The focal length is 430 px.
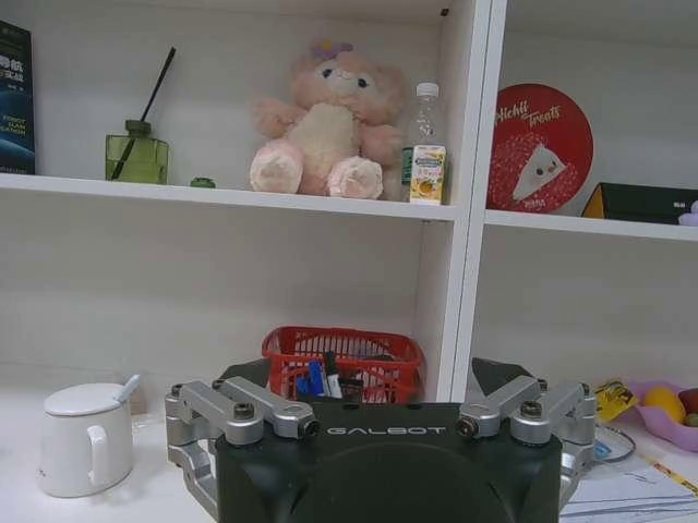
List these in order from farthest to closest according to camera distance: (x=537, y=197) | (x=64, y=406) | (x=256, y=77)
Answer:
(x=256, y=77), (x=537, y=197), (x=64, y=406)

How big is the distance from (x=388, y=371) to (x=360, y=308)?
181 millimetres

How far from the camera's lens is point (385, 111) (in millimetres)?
691

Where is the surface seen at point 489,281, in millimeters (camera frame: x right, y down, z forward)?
(256, 25, 792)

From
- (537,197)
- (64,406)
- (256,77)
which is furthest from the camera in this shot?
(256,77)

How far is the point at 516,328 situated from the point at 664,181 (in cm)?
37.4

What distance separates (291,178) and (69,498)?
1.449 ft

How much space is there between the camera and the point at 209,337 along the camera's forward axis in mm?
801

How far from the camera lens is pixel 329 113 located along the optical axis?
2.162ft

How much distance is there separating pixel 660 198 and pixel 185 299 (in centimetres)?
81.9

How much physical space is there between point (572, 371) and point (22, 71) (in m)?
1.11

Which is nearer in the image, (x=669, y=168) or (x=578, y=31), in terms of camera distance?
(x=578, y=31)

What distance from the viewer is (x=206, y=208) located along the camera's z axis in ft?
2.55

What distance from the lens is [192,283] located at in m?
0.79

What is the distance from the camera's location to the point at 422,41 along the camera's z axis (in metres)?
0.74

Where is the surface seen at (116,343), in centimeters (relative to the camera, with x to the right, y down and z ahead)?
(-43.9, 14.2, 80.2)

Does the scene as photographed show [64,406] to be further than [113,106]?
No

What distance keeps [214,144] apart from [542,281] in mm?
647

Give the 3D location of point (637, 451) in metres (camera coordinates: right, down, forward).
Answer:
(0.417, 0.267, 0.619)

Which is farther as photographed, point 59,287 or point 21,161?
point 59,287

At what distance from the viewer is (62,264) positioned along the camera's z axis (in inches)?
30.92

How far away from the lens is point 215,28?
0.74 m

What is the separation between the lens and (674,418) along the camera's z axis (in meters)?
0.69
